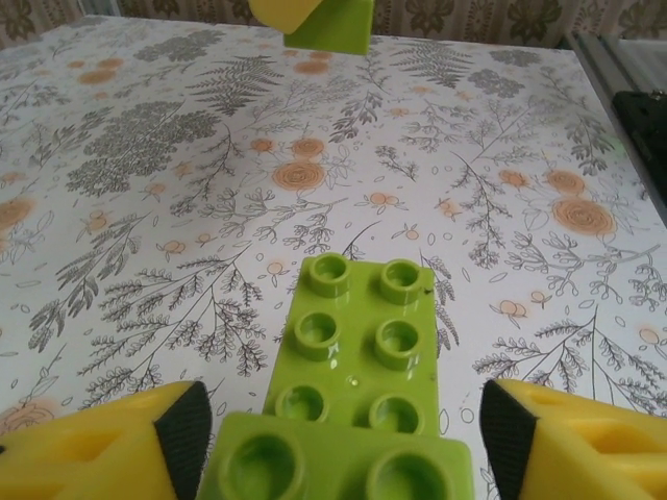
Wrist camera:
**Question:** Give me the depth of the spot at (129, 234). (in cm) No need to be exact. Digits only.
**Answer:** 26

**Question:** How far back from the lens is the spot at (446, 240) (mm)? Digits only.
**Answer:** 258

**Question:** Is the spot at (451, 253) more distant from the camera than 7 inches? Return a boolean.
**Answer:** true

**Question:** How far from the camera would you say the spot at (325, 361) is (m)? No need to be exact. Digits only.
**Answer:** 0.09

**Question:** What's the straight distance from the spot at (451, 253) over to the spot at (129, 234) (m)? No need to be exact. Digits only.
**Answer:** 0.21

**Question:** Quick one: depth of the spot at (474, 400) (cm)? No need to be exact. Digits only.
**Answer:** 18

